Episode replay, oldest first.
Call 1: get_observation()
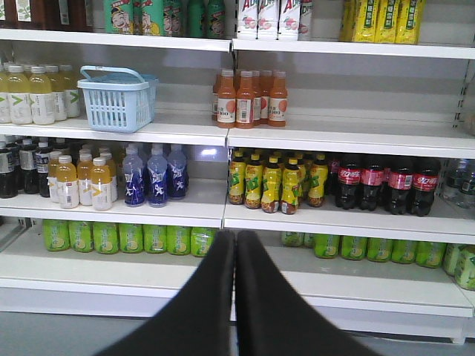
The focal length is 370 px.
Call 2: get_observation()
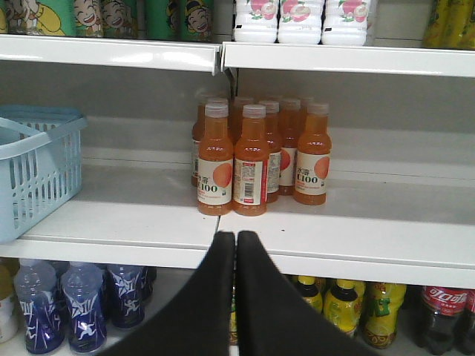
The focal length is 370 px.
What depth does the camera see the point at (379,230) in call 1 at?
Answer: roughly 1.26 m
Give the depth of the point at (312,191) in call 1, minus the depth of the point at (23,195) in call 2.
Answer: 0.83 m
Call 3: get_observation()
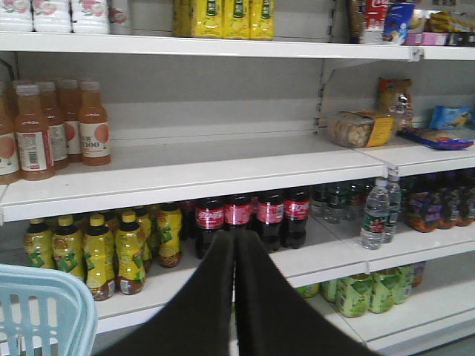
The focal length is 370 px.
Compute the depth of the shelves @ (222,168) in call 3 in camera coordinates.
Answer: roughly 0.91 m
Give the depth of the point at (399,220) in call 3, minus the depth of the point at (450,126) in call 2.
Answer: 0.49 m
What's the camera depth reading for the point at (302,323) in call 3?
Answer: roughly 0.07 m
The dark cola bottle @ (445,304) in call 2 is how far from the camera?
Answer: roughly 0.71 m
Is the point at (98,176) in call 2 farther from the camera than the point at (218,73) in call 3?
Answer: nope
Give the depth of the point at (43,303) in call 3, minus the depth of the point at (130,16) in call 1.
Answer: -0.77 m
